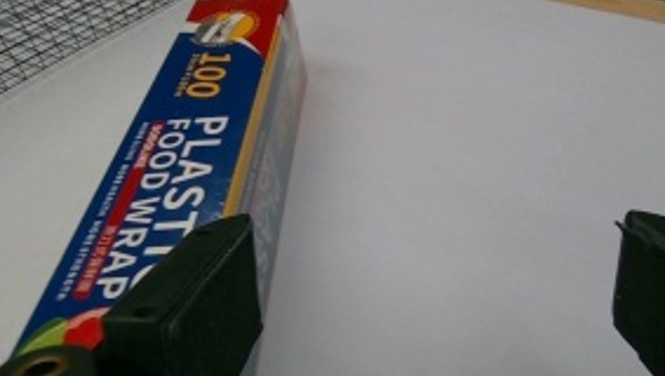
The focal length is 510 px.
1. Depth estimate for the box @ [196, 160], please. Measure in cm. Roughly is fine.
20 cm
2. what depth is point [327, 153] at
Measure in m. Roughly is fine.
0.27 m
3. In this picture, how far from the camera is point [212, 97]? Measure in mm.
225 mm
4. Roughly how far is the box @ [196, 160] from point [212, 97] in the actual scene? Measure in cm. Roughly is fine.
4 cm
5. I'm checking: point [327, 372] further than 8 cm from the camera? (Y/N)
Y
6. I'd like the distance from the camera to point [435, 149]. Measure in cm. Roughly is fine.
26 cm
